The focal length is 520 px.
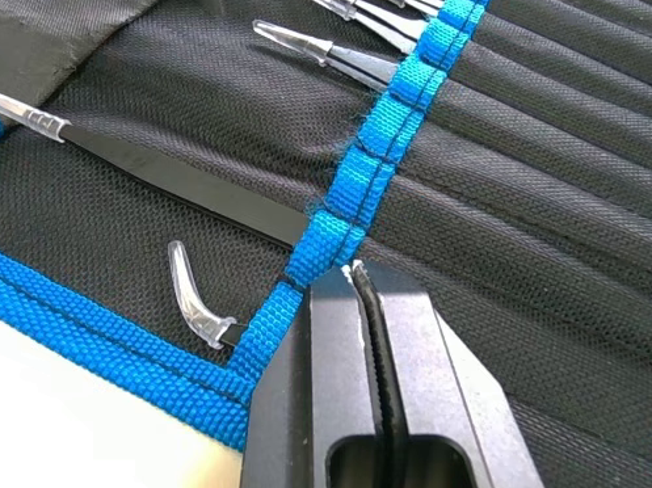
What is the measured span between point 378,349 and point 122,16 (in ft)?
0.364

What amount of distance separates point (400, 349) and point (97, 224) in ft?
0.233

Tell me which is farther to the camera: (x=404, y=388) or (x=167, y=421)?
(x=167, y=421)

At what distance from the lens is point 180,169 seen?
11.3 centimetres

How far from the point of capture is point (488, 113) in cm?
13.1

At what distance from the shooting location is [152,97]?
123 millimetres

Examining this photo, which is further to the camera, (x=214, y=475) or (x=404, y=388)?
(x=214, y=475)

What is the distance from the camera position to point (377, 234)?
0.109 metres

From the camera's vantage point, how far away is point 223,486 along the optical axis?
0.087 meters

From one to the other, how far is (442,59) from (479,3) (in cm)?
4.4

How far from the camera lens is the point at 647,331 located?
0.362ft

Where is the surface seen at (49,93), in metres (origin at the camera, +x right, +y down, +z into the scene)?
(-0.066, -0.036, 0.118)

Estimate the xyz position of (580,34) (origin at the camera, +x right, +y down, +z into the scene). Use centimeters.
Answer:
(8.1, -6.6, 16.5)

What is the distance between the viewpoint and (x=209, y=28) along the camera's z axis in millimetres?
133

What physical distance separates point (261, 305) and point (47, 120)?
0.063 m

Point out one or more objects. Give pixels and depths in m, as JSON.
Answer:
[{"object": "roll", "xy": [577, 154], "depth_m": 0.135}]

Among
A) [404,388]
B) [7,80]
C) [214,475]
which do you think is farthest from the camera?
[7,80]

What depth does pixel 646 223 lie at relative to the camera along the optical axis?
0.122m
